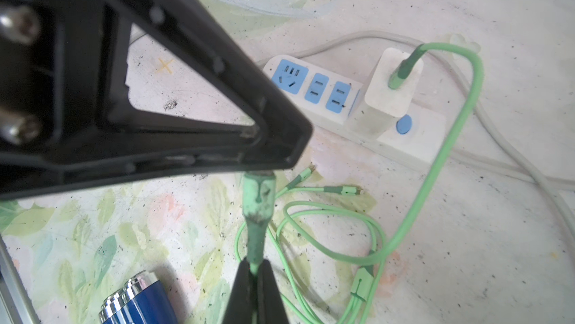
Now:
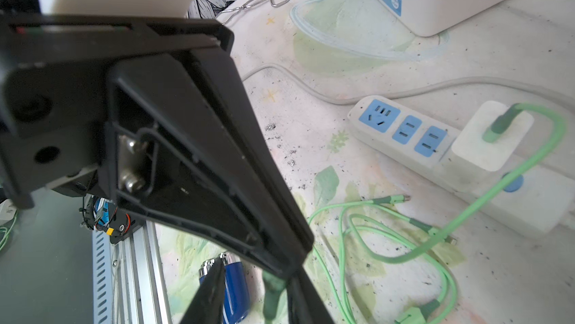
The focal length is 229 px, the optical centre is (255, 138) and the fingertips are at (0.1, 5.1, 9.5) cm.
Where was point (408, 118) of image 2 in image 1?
[316, 76]
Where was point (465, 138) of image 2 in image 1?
[375, 88]
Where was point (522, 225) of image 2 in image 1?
[414, 160]
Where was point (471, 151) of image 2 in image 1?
[381, 100]
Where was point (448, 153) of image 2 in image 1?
[361, 106]
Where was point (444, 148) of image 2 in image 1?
[351, 102]
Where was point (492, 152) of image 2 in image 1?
[398, 98]
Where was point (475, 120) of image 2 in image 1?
[380, 69]
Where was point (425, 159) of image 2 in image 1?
[336, 116]
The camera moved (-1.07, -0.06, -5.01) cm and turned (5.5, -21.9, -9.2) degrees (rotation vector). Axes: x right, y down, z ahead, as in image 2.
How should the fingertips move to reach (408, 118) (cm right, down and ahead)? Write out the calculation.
In image 1: (316, 76)
Lens distortion: small
Corrected for the turn = (316, 76) rotated by (-5.5, 21.9, 9.2) degrees = (433, 109)
Parallax in x = 433 − 408 = 25 px
Pixels from centre = 433 − 255 = 178 px
Depth = (focal length × move right − pixels from centre × move ahead) / parallax = (229 × (-1.07) − 178 × (-5.01)) / 25 = (-245.03 − (-891.78)) / 25 = 646.75 / 25 = 25.9 cm
Right of the camera ≈ 17.4 cm
Down from the camera ≈ -2.1 cm
From the fingertips = (right, down, depth) − fingertips = (17.4, -2.1, 25.9) − (0.1, 5.1, 9.5) = (17.3, -7.2, 16.4) cm
Between the fingers? no
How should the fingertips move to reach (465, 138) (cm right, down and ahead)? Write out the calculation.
In image 1: (375, 88)
Lens distortion: small
Corrected for the turn = (375, 88) rotated by (-5.5, 21.9, 9.2) degrees = (528, 132)
Parallax in x = 528 − 465 = 63 px
Pixels from centre = 528 − 255 = 273 px
Depth = (focal length × move right − pixels from centre × move ahead) / parallax = (229 × (-1.07) − 273 × (-5.01)) / 63 = (-245.03 − (-1367.73)) / 63 = 1122.7 / 63 = 17.8 cm
Right of the camera = (x − centre x) × depth / focal length = (465 − 255) × 17.8 / 229 = 16.3 cm
Down from the camera = (y − centre y) × depth / focal length = (138 − 138) × 17.8 / 229 = 0.0 cm
From the fingertips = (right, down, depth) − fingertips = (16.3, 0.0, 17.8) − (0.1, 5.1, 9.5) = (16.2, -5.1, 8.3) cm
Between the fingers? no
